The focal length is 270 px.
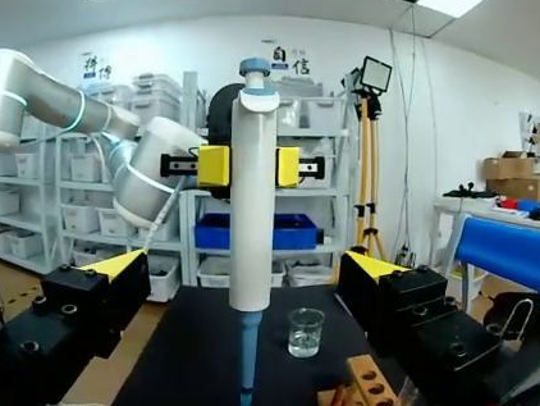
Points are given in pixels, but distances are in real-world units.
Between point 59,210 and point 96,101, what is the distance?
1824 mm

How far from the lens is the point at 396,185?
98.79 inches

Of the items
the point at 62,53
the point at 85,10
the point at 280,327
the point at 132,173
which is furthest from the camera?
the point at 62,53

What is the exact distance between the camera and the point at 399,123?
2446mm

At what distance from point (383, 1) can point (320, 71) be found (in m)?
0.965

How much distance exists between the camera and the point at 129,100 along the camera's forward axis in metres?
1.754

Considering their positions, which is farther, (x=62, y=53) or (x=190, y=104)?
(x=62, y=53)

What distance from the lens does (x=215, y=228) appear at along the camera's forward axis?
1808 millimetres

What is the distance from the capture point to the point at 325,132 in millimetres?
1836

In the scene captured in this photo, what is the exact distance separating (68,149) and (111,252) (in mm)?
1090

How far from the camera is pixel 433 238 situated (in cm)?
240.6

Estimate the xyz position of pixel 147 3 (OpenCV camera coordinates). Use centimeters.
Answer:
(-110.8, -180.1, 178.5)

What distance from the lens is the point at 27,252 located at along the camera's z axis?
188.2cm

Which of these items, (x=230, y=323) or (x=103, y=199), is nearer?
(x=230, y=323)

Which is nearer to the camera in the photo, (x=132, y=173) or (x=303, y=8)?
(x=132, y=173)

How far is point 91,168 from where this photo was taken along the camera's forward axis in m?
1.795

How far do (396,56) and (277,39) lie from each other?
131.3 centimetres

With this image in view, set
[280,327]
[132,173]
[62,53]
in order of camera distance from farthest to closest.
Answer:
[62,53]
[280,327]
[132,173]

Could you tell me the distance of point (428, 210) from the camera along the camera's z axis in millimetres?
2592

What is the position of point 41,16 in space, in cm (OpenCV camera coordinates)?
(-231.1, -178.9, 147.0)

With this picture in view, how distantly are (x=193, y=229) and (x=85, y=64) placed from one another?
85.28 inches

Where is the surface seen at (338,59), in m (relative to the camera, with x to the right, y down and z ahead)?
(0.703, -1.370, 2.319)

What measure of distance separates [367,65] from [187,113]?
1.280m
